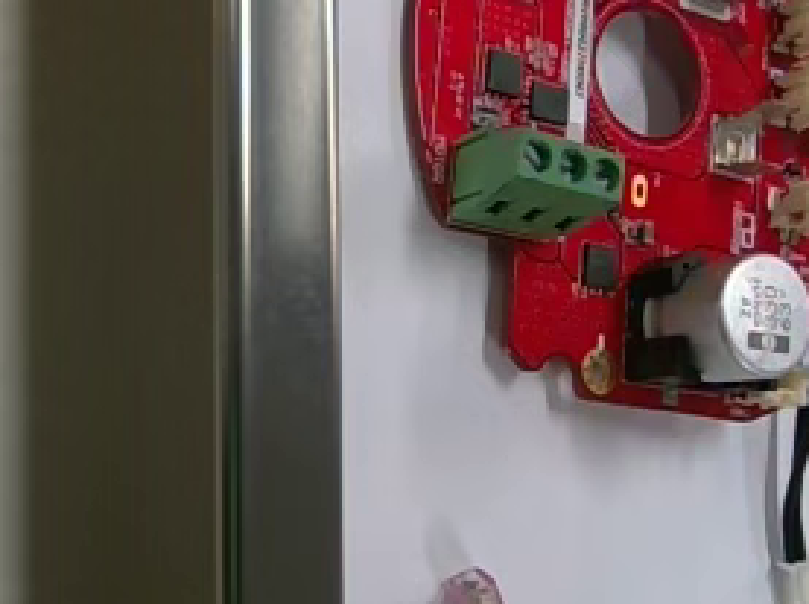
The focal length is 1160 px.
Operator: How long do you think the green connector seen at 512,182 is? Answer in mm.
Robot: Roughly 22mm at its longest.
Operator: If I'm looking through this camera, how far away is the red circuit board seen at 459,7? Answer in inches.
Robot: Roughly 5.8in from the viewpoint.
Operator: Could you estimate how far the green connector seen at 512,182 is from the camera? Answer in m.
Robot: 0.139m from the camera.
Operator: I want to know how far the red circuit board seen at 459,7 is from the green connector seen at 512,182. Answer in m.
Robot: That's roughly 0.025m.
